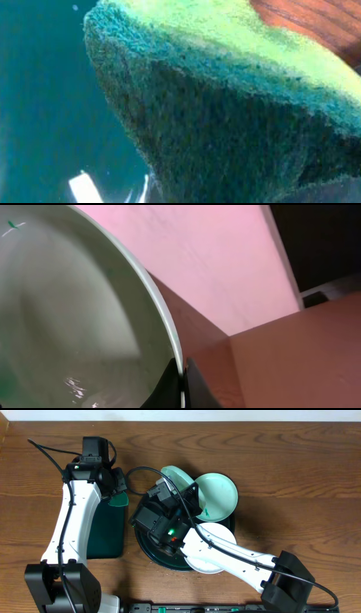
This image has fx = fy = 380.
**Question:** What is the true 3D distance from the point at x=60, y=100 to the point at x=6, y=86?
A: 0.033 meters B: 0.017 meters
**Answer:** A: 0.033 meters

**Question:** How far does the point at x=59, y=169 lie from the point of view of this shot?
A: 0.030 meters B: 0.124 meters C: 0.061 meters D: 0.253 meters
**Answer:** D: 0.253 meters

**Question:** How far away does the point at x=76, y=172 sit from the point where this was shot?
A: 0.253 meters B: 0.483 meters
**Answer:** A: 0.253 meters

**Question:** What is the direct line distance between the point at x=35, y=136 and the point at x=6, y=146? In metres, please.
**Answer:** 0.019 meters

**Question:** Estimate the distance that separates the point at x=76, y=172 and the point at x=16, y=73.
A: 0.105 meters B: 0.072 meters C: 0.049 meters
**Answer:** B: 0.072 meters

